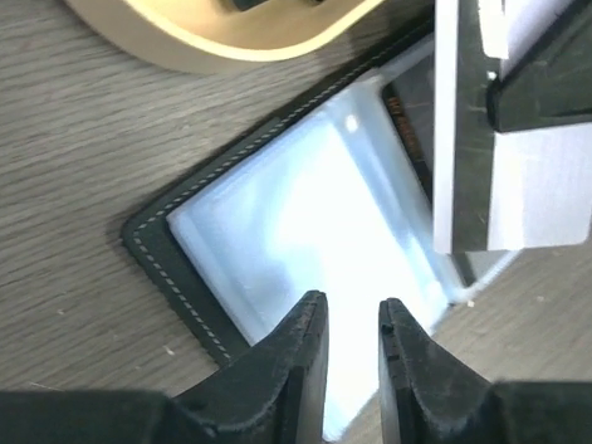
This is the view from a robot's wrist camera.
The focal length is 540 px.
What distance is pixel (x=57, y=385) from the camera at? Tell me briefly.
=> The distance between the lens and pixel (x=57, y=385) is 148 mm.
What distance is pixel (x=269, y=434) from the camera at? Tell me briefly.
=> The distance between the lens and pixel (x=269, y=434) is 63 mm.
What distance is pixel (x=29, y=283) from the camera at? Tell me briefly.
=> The distance between the lens and pixel (x=29, y=283) is 142 mm.
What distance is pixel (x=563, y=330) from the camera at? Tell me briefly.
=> The distance between the lens and pixel (x=563, y=330) is 261 mm.
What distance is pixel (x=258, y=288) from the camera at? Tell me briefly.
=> The distance between the lens and pixel (x=258, y=288) is 162 mm.
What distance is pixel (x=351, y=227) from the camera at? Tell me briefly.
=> The distance between the lens and pixel (x=351, y=227) is 176 mm.
